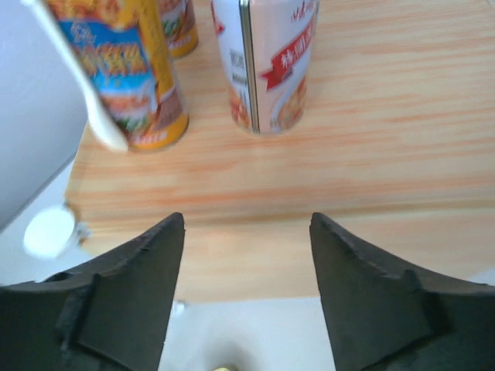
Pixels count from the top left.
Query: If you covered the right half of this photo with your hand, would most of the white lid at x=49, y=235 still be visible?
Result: Yes
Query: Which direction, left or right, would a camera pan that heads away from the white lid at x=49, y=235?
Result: Right
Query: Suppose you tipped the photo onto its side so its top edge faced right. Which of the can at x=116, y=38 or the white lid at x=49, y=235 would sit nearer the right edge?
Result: The can
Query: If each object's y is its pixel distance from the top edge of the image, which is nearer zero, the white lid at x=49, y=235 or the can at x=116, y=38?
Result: The can
